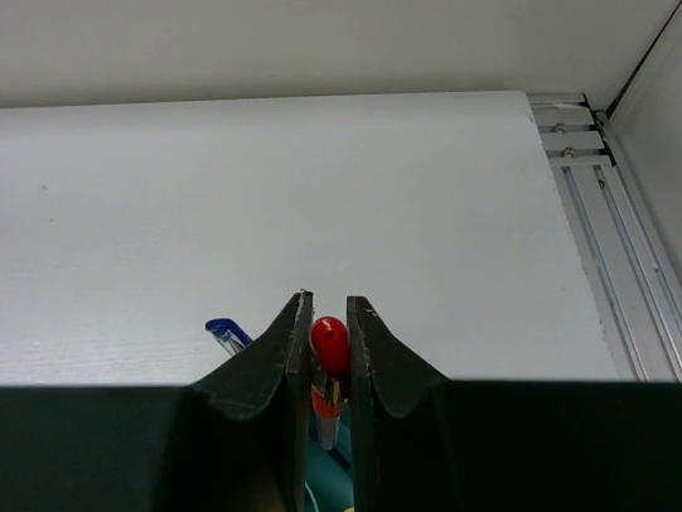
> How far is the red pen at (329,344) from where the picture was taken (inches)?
Maybe 4.7 inches.
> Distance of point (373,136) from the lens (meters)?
Roughly 0.443 meters from the viewpoint.
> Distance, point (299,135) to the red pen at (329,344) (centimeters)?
They're about 34.7 centimeters apart.
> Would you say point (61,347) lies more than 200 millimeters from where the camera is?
yep
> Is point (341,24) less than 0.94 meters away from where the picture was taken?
yep
